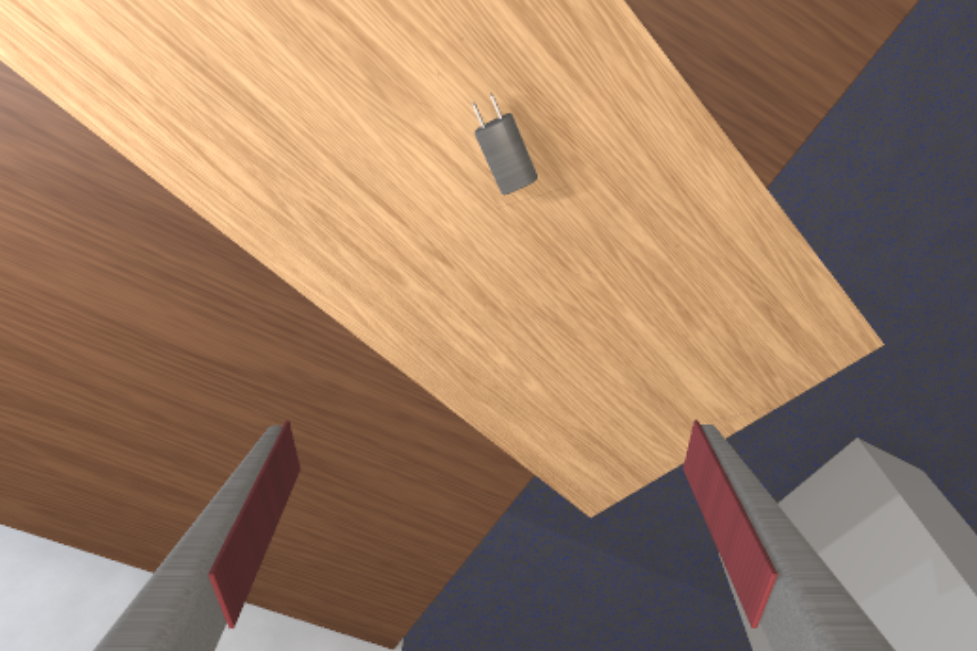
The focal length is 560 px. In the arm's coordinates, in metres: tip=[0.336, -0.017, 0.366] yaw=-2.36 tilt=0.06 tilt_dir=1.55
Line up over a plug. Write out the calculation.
Plug: pixel (506, 151)
Going straight down, the gripper lands at: (509, 140)
Error right in the image: about -0.002 m
Error up in the image: about -0.006 m
Image right, in the arm's axes = (cos(yaw), sin(yaw)) = (cos(-2.36), sin(-2.36)) = (-0.710, -0.704)
Image up, in the arm's axes = (-sin(yaw), cos(yaw)) = (0.704, -0.710)
Move = error right * image right + error up * image up = -0.002 * (-0.710, -0.704) + (-0.006) * (0.704, -0.710) = (-0.003, 0.006) m
New position = tip + move = (0.336, -0.017) + (-0.003, 0.006) = (0.333, -0.011) m
Distance to move = sqrt((-0.003)^2 + 0.006^2) = 0.007 m
Lined up to begin with (within 0.02 m)? 0.007 < 0.02, so yes
